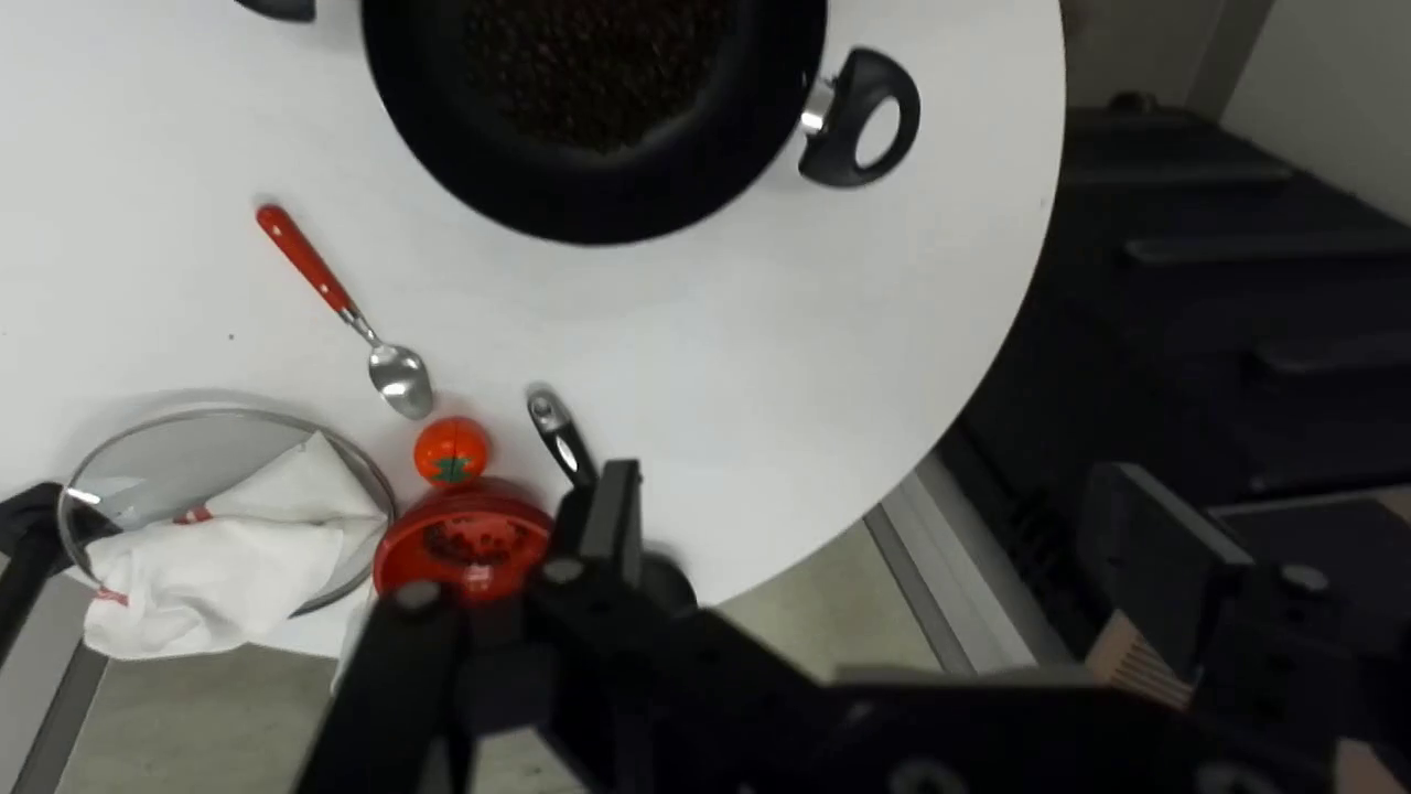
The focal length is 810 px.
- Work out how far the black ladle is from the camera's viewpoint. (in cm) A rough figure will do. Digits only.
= 68
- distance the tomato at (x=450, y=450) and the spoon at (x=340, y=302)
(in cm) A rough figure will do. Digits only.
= 14
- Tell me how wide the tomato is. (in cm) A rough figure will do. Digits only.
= 6
